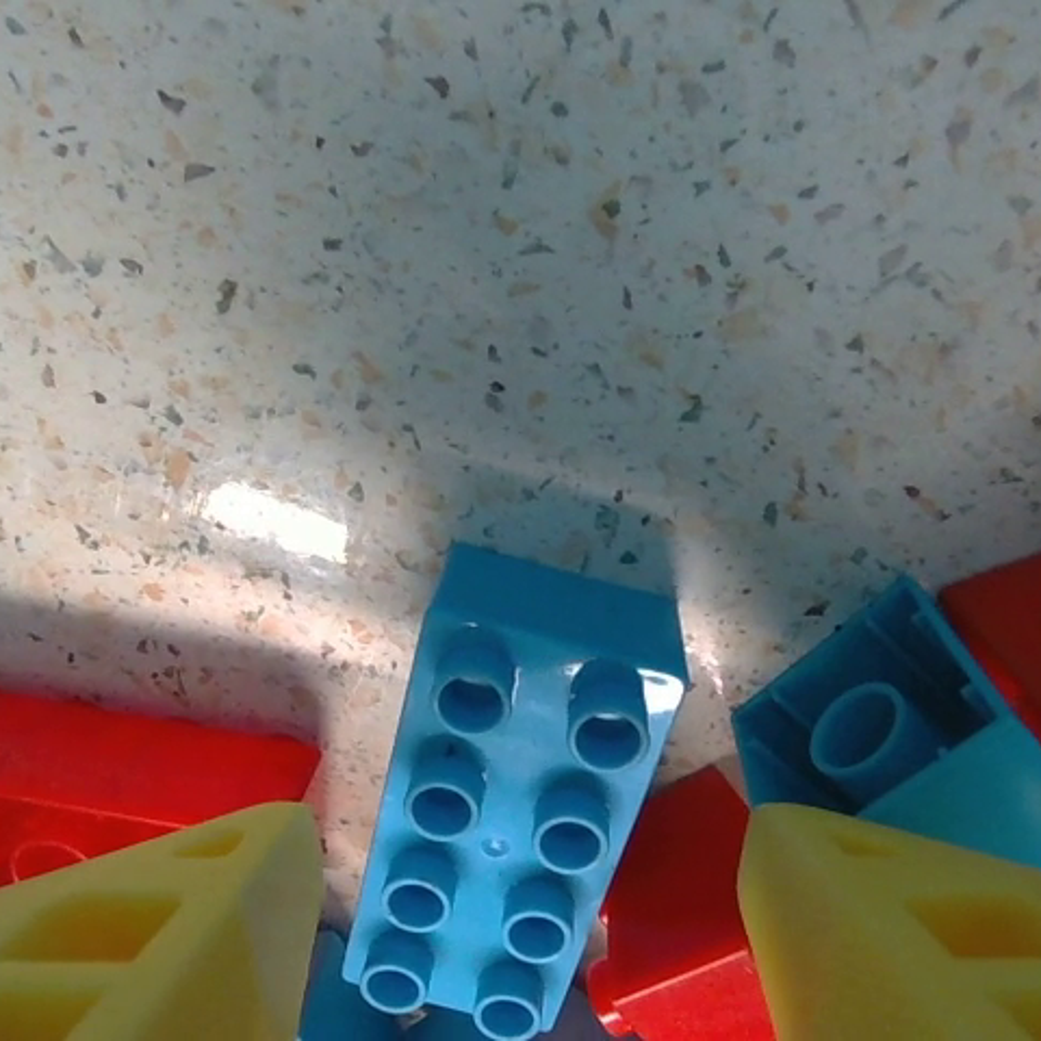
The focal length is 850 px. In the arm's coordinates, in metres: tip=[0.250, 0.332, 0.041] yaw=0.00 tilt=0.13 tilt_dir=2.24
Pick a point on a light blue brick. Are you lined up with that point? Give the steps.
Light blue brick: at (523, 825)
Spot straight below the gripper: (540, 790)
Offset right in the picture: about -0.002 m
Offset up in the picture: about -0.007 m
Picture right, in the arm's axes = (cos(yaw), sin(yaw)) = (cos(0.00), sin(0.00)) = (1.000, 0.000)
Picture up, in the arm's axes = (-sin(yaw), cos(yaw)) = (0.000, 1.000)
Move = offset right * picture right + offset up * picture up = -0.002 * (1.000, 0.000) + (-0.007) * (0.000, 1.000) = (-0.002, -0.007) m
Target = tip + move = (0.250, 0.332) + (-0.002, -0.007) = (0.248, 0.325) m
Distance to move = sqrt((-0.002)^2 + (-0.007)^2) = 0.007 m
Lined up (within 0.02 m)? 0.007 < 0.02, so yes
